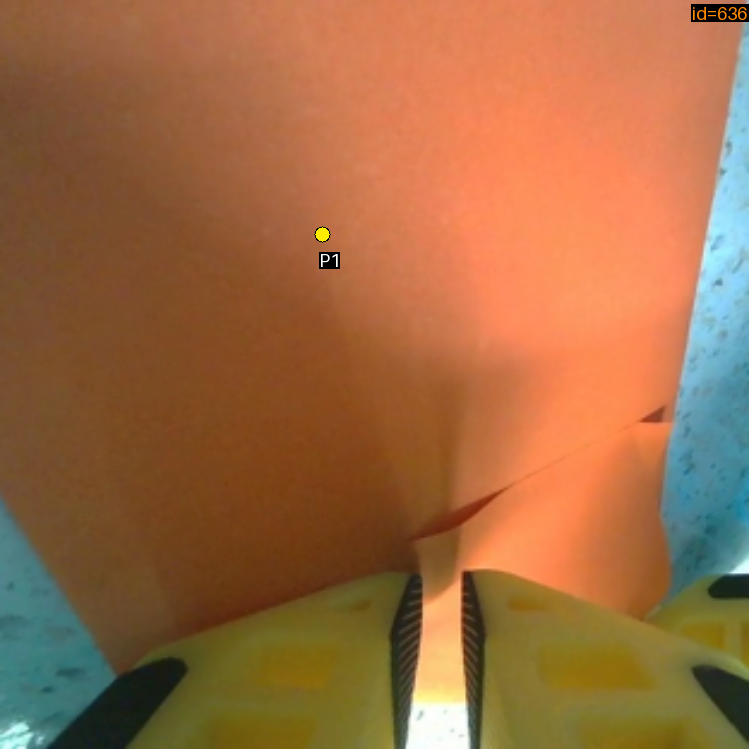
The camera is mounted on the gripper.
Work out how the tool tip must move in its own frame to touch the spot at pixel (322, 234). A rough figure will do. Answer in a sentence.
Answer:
Head 0.01 m to the left, 0.06 m up and 0.01 m back.
